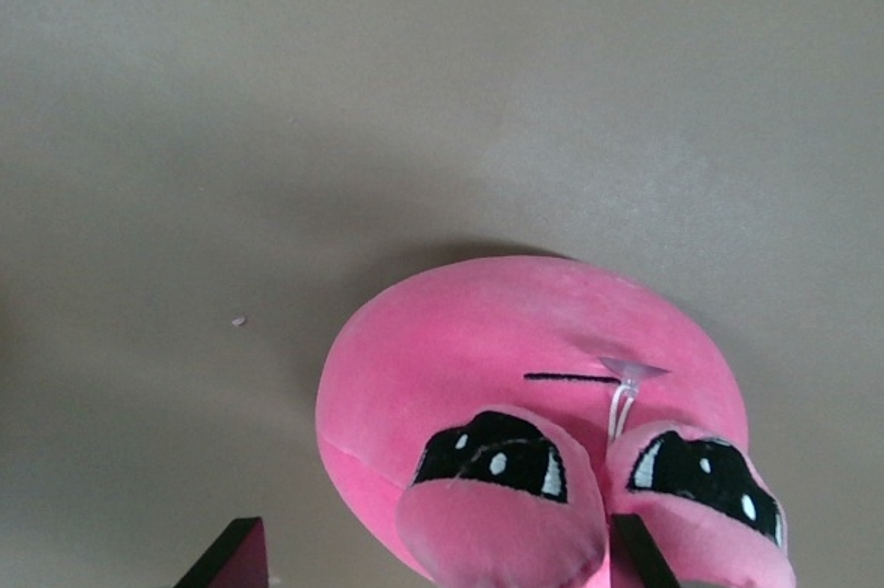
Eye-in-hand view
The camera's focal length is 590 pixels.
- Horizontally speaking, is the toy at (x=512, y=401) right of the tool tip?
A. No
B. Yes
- B.
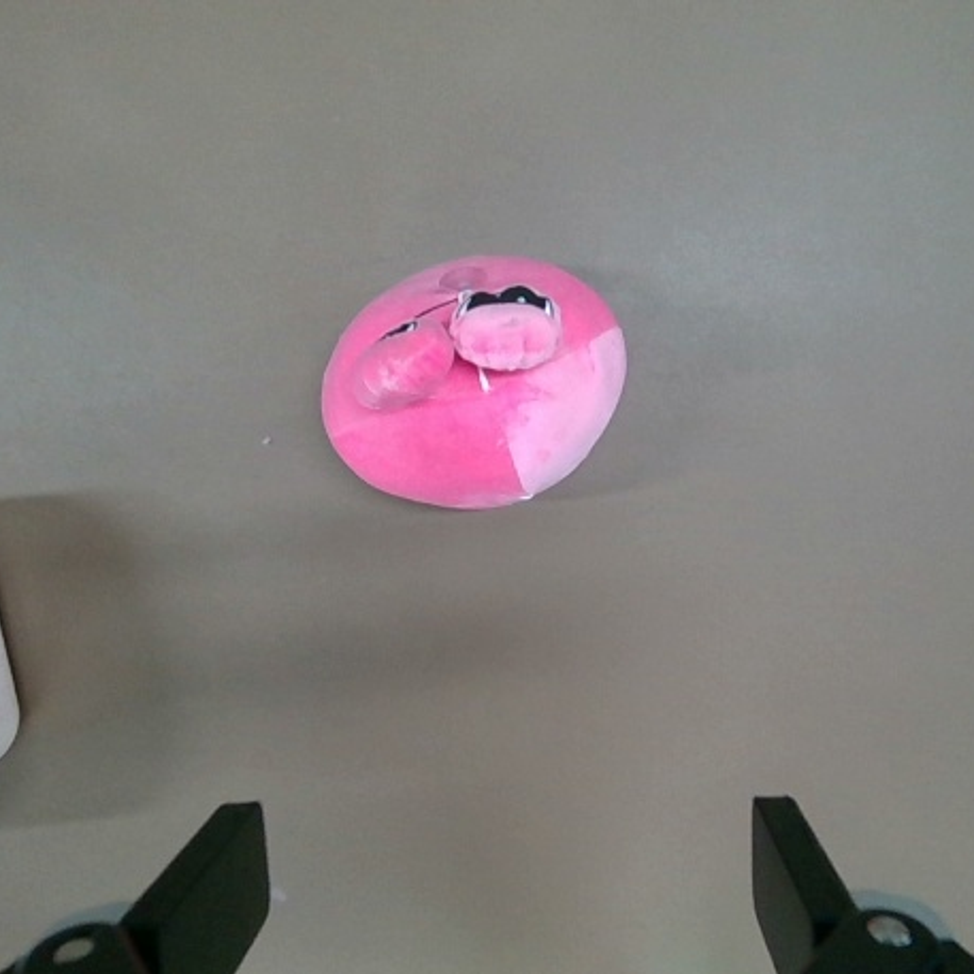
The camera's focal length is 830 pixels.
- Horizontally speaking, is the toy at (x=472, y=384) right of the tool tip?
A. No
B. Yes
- A.
